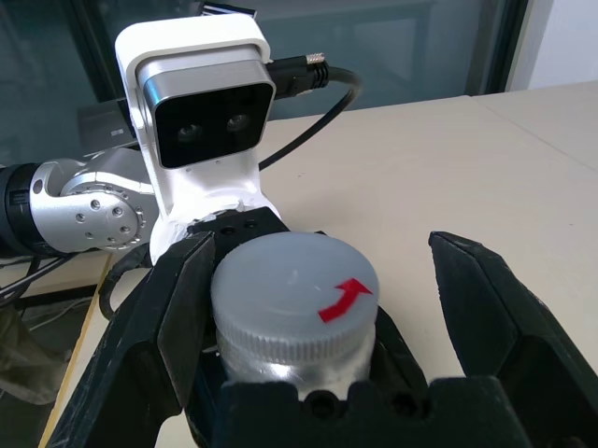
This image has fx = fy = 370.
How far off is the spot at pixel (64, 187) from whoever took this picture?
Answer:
~19.7 centimetres
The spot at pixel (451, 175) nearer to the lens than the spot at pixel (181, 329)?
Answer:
No
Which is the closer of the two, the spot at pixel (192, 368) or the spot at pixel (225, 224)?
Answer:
The spot at pixel (192, 368)
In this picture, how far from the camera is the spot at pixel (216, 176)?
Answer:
~15.9 centimetres
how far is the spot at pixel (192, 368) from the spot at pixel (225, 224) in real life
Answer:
~6.5 centimetres
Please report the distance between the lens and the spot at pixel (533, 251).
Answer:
~33.0 centimetres
